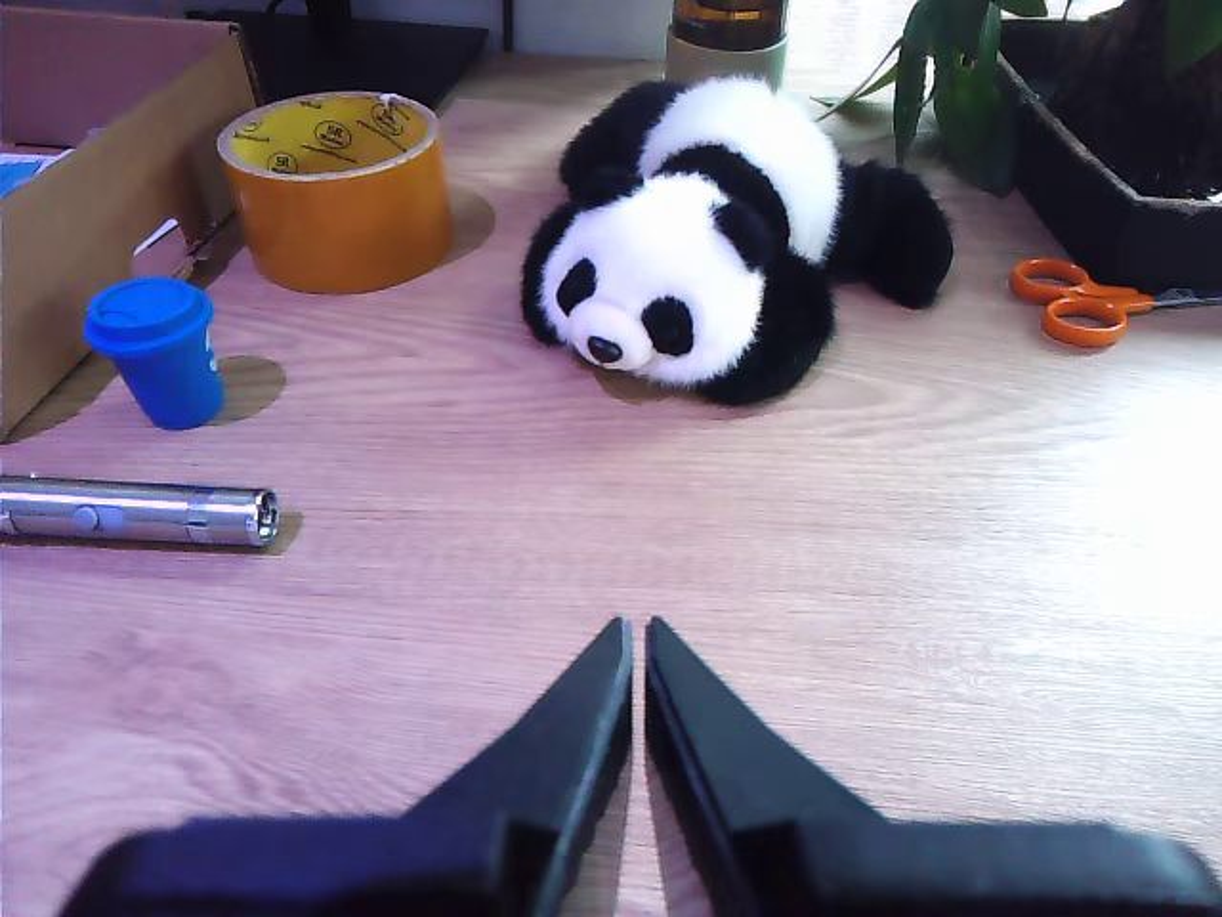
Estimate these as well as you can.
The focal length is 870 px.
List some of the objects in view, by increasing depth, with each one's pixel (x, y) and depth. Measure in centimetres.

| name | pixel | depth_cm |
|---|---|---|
| silver metal flashlight | [33, 507] | 24.7 |
| blue toy cup | [155, 329] | 26.9 |
| panda plush toy | [701, 234] | 28.3 |
| orange tape roll | [346, 191] | 33.2 |
| cardboard box | [142, 104] | 34.1 |
| black plant pot | [1121, 235] | 35.1 |
| orange scissors | [1066, 291] | 35.7 |
| green plant | [946, 52] | 44.3 |
| black monitor stand | [327, 48] | 51.2 |

